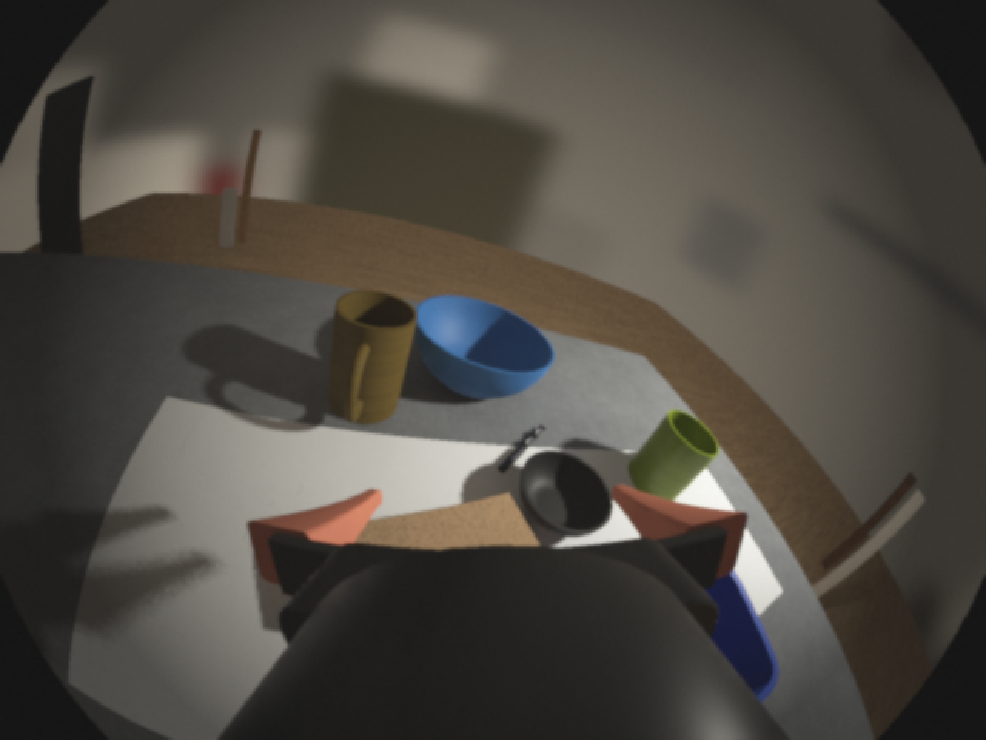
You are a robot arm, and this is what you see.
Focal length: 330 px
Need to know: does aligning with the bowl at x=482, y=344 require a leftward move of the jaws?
Yes.
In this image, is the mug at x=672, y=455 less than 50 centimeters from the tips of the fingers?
Yes.
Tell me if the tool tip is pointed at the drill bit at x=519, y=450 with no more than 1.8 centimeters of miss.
No.
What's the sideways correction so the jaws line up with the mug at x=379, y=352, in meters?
Left: 0.088 meters.
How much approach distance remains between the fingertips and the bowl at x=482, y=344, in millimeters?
302 millimeters.
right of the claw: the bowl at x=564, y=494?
Yes.
